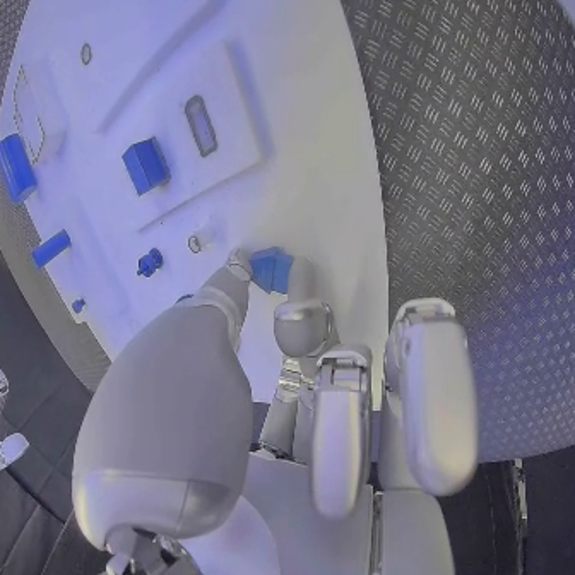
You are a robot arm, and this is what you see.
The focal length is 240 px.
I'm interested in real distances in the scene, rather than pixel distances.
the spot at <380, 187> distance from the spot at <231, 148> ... 7.1 cm.
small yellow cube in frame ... No.
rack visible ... No.
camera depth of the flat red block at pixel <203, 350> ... No flat red block in this image.
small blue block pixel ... <276, 269>
